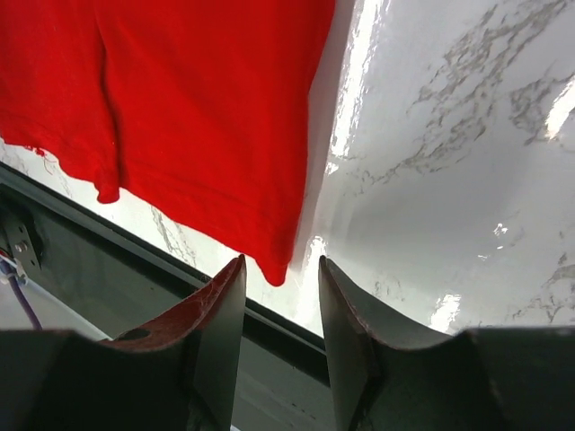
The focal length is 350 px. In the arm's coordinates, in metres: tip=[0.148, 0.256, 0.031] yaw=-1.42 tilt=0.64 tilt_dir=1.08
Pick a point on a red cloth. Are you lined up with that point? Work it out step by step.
Red cloth: pixel (171, 101)
Going straight down, the gripper lands at: (305, 241)
Gap right in the picture ≈ -0.069 m
Gap up in the picture ≈ 0.059 m
Picture right, in the arm's axes = (cos(yaw), sin(yaw)) = (cos(-1.42), sin(-1.42)) = (0.150, -0.989)
Picture up, in the arm's axes = (-sin(yaw), cos(yaw)) = (0.989, 0.150)
Move = gap right × picture right + gap up × picture up = -0.069 × (0.150, -0.989) + 0.059 × (0.989, 0.150) = (0.048, 0.077) m
New position = tip + move = (0.148, 0.256) + (0.048, 0.077) = (0.196, 0.333) m
Length of the move = √(0.048² + 0.077²) = 0.091 m
Lined up (within 0.02 m)? 0.091 ≥ 0.02, so no
